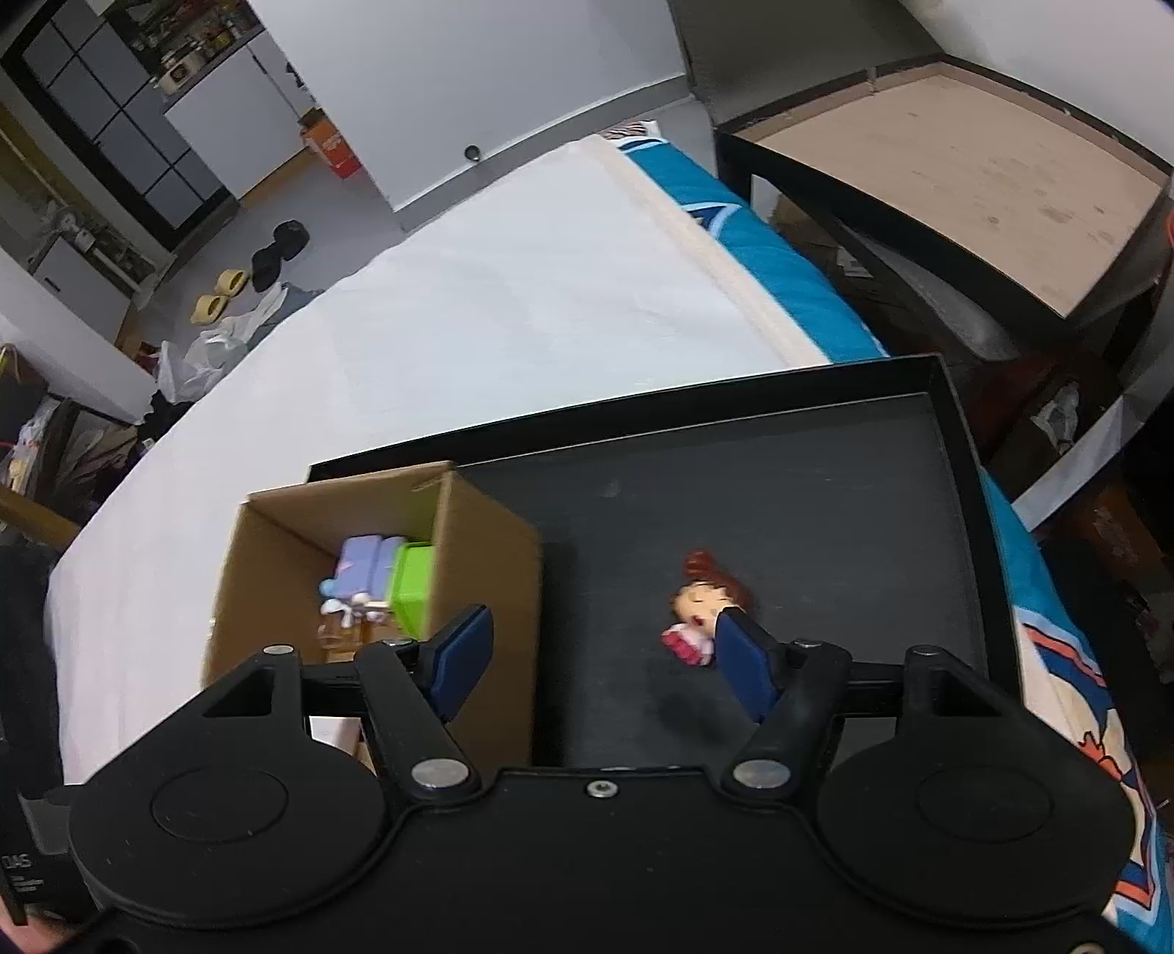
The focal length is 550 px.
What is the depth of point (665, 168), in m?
0.408
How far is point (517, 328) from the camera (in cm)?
37.8
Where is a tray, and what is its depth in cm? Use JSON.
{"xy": [833, 485], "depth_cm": 26.1}
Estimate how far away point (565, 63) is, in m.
1.098
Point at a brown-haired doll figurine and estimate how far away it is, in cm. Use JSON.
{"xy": [711, 591], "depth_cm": 23.1}
